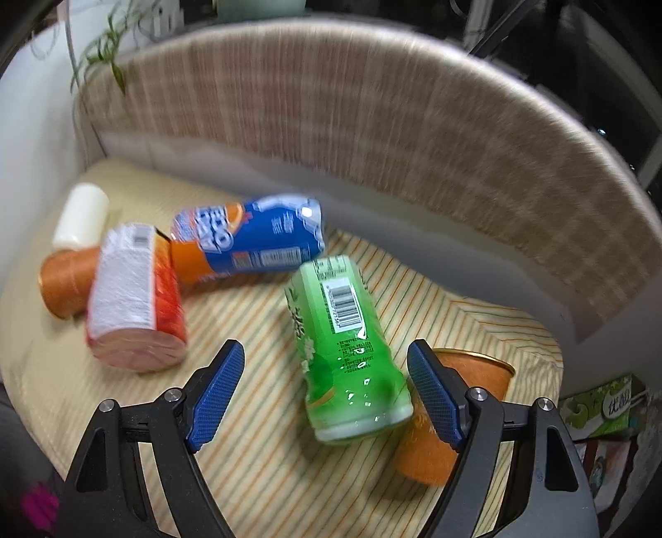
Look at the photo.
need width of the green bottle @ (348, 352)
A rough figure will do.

2 inches

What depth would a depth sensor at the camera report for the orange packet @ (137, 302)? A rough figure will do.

Close to 5 inches.

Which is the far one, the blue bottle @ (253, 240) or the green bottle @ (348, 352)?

The blue bottle sits farther back.

